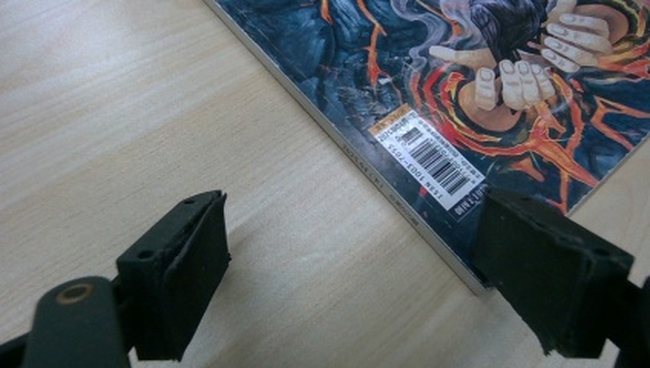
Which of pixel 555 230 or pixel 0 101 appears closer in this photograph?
pixel 555 230

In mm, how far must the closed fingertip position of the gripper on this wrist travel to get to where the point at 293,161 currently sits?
28

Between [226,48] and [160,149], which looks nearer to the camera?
[160,149]

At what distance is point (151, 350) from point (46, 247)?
0.07 m

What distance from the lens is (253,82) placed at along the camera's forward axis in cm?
13.7

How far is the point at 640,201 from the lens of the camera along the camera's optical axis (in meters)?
0.12

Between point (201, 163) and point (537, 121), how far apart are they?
0.12 metres

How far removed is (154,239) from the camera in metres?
0.07

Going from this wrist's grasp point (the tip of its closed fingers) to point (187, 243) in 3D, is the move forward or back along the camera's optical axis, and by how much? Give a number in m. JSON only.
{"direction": "back", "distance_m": 0.044}

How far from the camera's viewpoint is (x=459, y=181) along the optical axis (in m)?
0.11

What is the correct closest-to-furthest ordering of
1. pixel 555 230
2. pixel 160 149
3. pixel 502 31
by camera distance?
pixel 555 230 → pixel 160 149 → pixel 502 31

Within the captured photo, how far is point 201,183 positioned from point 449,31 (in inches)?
4.69

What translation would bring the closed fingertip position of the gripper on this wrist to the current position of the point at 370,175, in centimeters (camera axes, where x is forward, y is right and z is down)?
(0.3, 0.6, -1.0)

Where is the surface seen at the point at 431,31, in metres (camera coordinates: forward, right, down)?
(0.141, 0.045, -0.065)

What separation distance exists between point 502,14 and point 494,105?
0.175ft

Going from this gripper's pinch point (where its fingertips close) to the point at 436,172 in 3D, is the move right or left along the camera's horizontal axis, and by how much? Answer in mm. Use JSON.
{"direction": "right", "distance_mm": 28}

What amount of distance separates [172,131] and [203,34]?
0.05m

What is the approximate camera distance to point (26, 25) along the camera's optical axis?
145mm

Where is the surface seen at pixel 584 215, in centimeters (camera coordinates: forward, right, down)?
(11.7, 9.2, 1.1)

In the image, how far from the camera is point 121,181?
0.384 feet

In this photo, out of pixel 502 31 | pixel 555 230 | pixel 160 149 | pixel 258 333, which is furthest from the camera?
pixel 502 31

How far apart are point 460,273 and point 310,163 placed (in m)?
0.06

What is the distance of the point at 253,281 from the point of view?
0.342 ft

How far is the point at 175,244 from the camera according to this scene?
66mm

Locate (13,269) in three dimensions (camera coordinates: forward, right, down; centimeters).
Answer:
(10.3, -9.7, 2.6)

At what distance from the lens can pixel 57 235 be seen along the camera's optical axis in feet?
0.35

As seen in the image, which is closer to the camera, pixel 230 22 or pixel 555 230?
pixel 555 230
